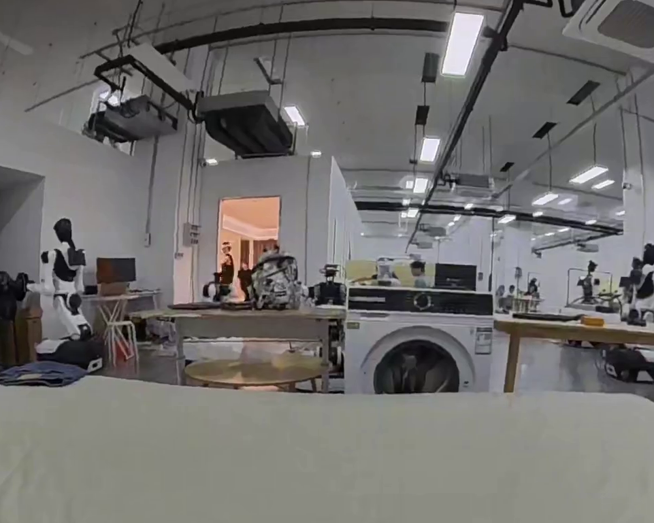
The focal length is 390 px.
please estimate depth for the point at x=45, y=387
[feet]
2.9 ft.
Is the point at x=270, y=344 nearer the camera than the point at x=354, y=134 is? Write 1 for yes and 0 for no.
1
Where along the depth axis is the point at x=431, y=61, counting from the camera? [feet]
22.4 ft.
